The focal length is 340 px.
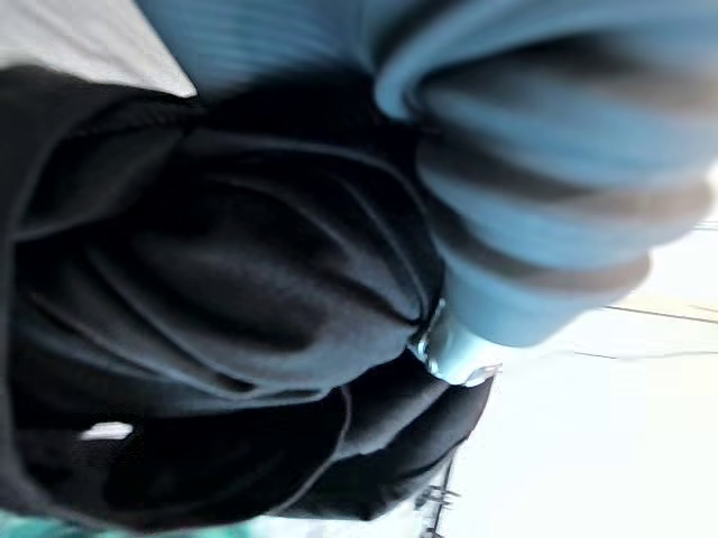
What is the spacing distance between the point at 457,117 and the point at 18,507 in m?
0.150

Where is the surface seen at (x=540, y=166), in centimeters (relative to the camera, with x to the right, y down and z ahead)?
(3.2, -2.1, 6.4)

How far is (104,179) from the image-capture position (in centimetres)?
7.5

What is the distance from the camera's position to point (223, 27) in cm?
7.8

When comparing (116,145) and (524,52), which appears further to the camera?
(116,145)

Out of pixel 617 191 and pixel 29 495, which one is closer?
pixel 617 191

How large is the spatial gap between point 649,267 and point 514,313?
0.032 metres

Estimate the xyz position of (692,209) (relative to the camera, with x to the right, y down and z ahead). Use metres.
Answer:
(0.062, -0.014, 0.065)

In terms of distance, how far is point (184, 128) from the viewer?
0.083 m

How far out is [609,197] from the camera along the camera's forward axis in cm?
6.2

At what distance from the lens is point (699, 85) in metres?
0.050

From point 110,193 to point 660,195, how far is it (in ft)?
0.368

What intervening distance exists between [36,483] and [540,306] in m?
0.139

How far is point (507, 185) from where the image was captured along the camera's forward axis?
0.216ft

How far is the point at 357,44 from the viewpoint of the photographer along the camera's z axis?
76mm

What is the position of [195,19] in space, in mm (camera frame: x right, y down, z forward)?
(-41, -61, 80)

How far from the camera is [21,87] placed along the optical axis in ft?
0.270

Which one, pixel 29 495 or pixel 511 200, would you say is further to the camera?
pixel 29 495

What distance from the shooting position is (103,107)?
78 millimetres
